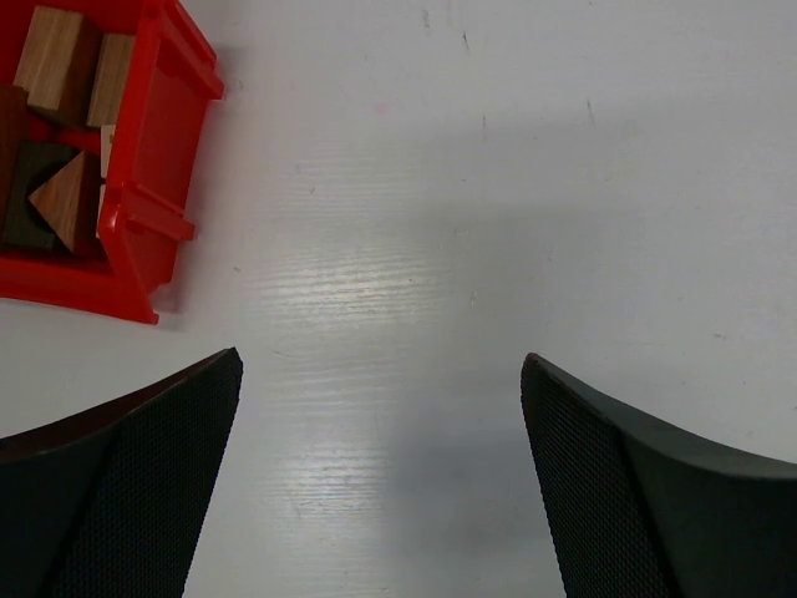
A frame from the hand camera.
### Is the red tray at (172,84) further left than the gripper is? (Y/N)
Y

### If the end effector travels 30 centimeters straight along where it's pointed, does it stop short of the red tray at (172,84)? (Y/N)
N

